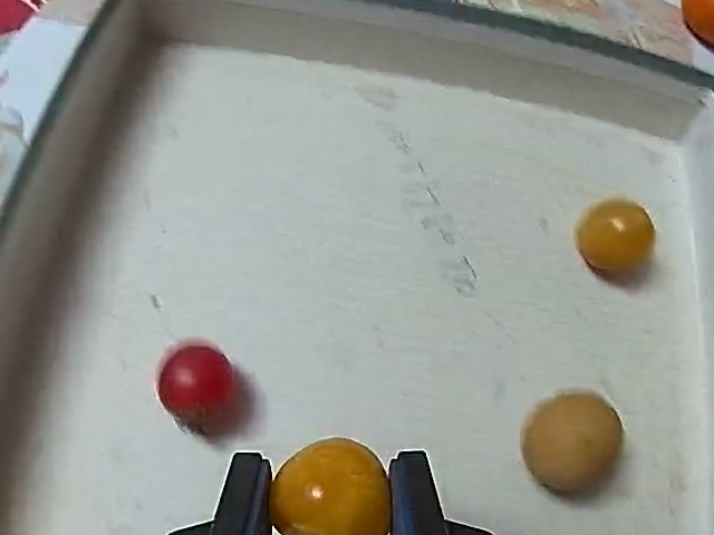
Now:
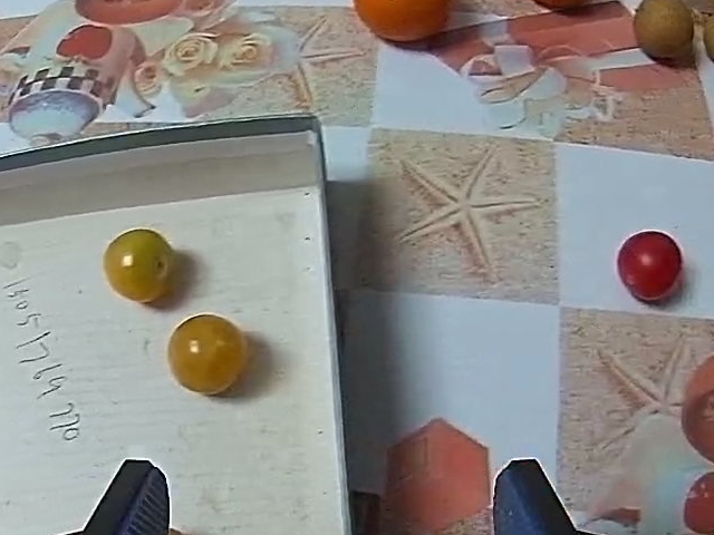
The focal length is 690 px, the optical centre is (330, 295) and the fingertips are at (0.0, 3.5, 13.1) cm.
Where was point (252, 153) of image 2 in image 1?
[648, 88]
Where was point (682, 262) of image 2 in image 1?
out of view
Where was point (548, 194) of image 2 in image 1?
out of view
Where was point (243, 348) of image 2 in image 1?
[649, 247]
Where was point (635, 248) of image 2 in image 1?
out of view
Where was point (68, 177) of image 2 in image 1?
[462, 46]
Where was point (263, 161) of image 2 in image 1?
[649, 97]
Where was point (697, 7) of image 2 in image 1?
out of view
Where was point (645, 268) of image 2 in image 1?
out of view
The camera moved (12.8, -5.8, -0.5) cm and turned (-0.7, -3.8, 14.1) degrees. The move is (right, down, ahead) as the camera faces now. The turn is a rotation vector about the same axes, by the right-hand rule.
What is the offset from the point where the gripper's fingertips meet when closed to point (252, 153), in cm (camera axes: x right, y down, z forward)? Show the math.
Same point in image 1: (648, 88)
Lens distortion: too large to triangulate
Estimated depth: about 21.4 cm
Right of the camera = (x - centre x) * depth / focal length = (252 - 330) * 21.4 / 690 = -2.4 cm
Down from the camera = (y - centre y) * depth / focal length = (153 - 295) * 21.4 / 690 = -4.4 cm
Offset = (right, down, depth) - fingertips = (-2.4, -4.4, 21.4) - (0.0, 3.5, 13.1) = (-2.4, -7.9, 8.3) cm
Would closing now pinch that exact spot? no
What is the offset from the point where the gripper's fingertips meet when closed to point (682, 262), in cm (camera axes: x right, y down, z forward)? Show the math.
Same point in image 1: out of view, so can't triangulate
Estimated depth: about 19.5 cm
Right of the camera: about 11.0 cm
Down from the camera: about -1.0 cm
Offset = (right, down, depth) - fingertips = (11.0, -1.0, 19.5) - (0.0, 3.5, 13.1) = (11.0, -4.5, 6.4) cm
Would closing now pinch that exact spot? no
